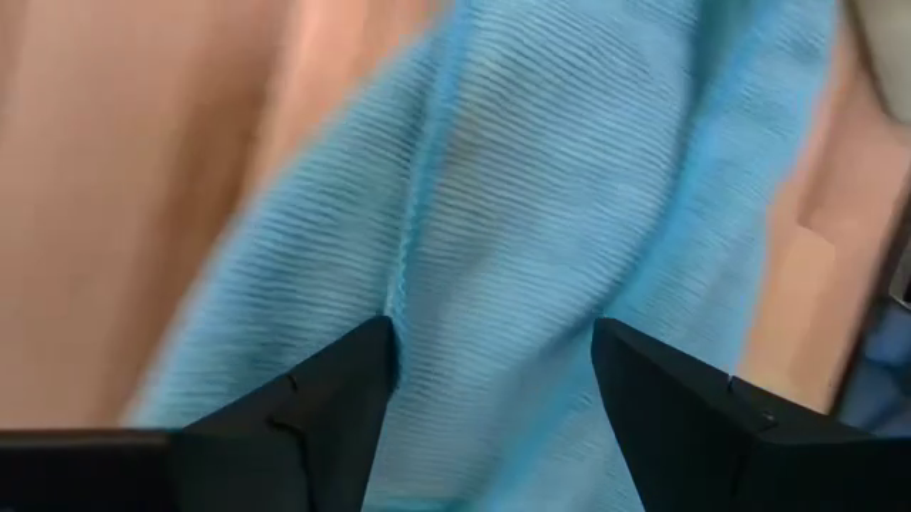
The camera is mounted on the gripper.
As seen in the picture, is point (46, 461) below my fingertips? yes
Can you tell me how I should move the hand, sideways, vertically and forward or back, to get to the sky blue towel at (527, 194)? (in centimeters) right by 0.7; up by 3.2; forward by 1.7
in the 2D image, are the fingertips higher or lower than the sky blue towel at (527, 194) lower
